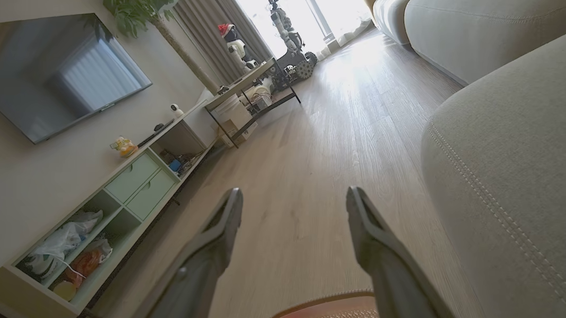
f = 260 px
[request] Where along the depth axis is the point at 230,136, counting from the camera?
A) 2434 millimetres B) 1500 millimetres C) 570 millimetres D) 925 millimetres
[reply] A)
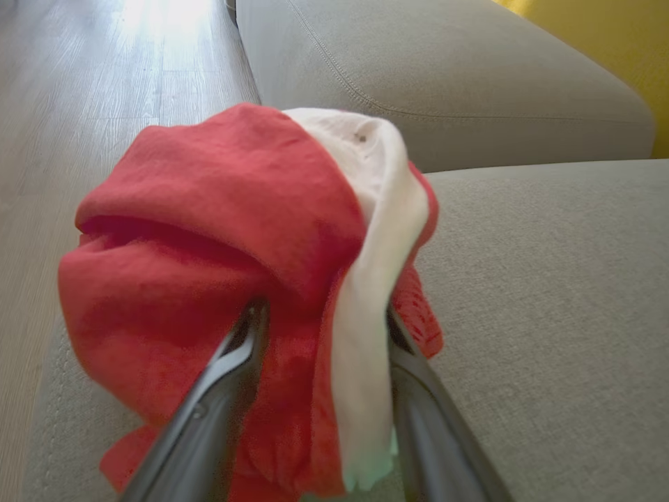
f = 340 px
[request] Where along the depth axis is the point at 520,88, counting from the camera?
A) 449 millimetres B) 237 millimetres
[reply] A)
